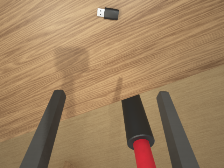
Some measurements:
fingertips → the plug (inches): 6
